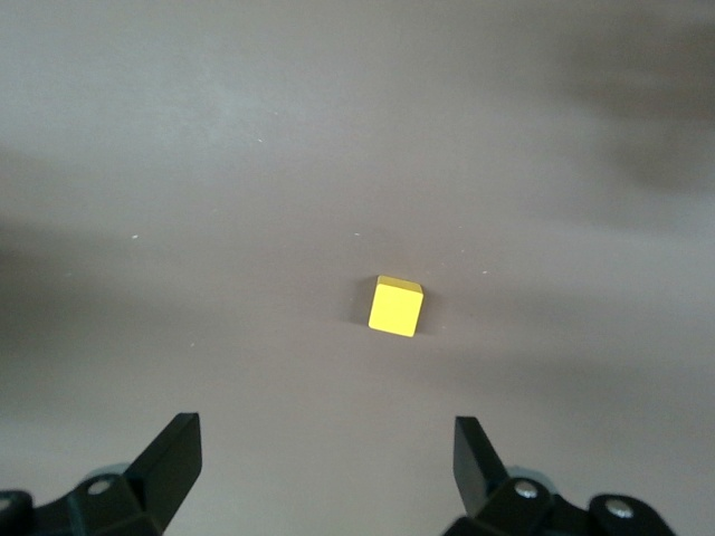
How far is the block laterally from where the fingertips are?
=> 5.4 cm to the right
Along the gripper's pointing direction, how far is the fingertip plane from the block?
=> about 29.8 cm
